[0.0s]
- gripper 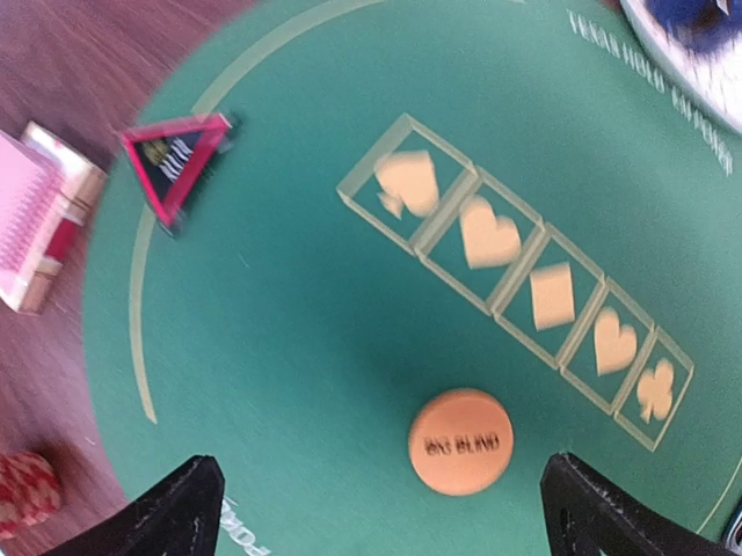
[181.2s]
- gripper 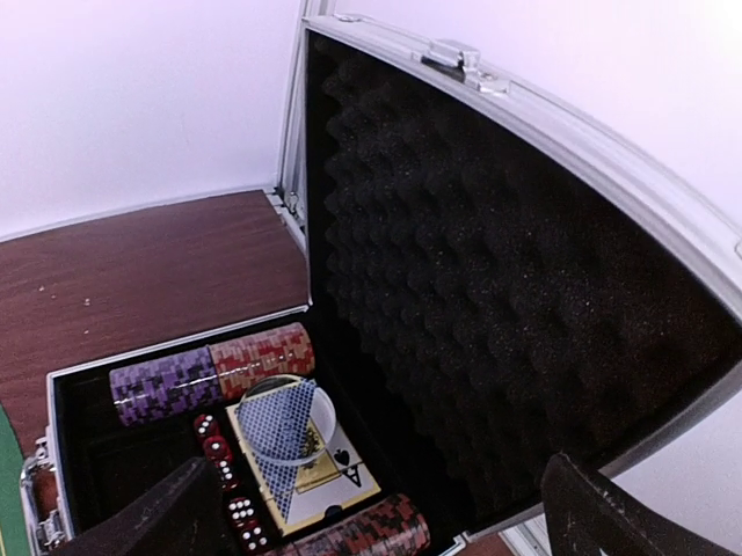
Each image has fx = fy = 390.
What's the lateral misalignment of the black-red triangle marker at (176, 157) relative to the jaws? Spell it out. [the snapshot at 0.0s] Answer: Left ten centimetres
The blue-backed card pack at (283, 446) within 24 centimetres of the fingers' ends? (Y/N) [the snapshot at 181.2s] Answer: Y
